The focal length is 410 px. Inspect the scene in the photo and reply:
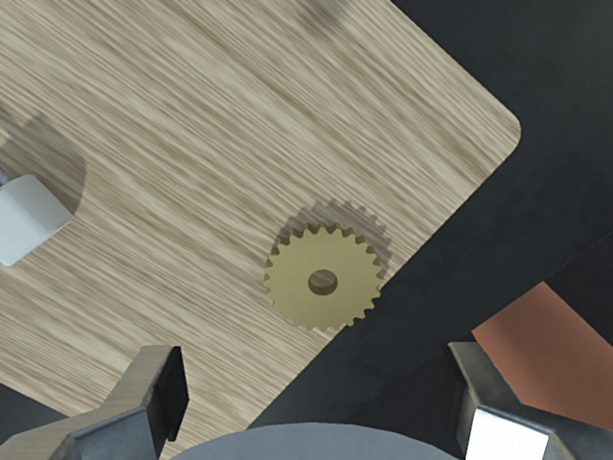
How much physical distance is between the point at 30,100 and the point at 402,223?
6.42 inches

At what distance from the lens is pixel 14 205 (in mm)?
160

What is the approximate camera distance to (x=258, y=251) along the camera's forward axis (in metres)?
0.190

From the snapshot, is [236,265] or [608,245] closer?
[236,265]

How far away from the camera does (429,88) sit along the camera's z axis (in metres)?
0.162

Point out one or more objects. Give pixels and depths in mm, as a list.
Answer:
- gear (315, 256): 181 mm
- charger (27, 216): 162 mm

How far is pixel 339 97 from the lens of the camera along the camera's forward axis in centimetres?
16.3

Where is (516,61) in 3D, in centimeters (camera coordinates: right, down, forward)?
(8.1, -6.5, 15.8)

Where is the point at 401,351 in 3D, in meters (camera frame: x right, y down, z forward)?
(0.049, 0.063, 0.211)

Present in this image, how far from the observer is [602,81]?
16.0 centimetres

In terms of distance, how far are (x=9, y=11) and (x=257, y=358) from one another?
0.182 metres

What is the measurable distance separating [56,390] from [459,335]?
0.711ft

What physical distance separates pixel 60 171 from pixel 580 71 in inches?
8.49

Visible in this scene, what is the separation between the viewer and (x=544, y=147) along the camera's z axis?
17.0 cm

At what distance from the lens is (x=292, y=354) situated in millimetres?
212

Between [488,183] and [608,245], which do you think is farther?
[608,245]

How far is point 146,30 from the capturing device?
15.4 cm

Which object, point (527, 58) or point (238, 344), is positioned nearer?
point (527, 58)
